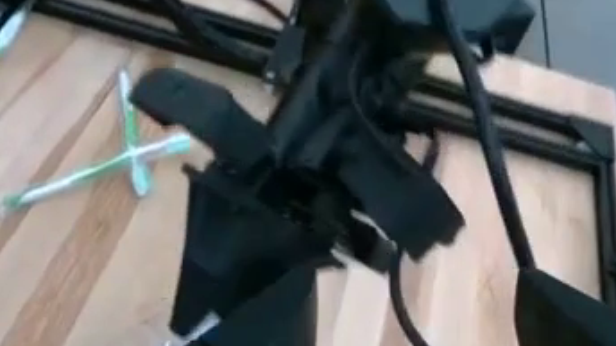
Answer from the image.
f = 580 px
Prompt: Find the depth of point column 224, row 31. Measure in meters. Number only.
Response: 0.746

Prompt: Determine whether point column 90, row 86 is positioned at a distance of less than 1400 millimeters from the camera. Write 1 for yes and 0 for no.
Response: 1

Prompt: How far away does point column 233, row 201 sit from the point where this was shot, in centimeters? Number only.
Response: 26.6

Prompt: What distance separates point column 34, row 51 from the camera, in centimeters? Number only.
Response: 69.4

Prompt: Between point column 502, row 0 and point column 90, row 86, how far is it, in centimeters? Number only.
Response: 55.3

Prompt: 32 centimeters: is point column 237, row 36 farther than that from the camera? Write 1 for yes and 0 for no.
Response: 1

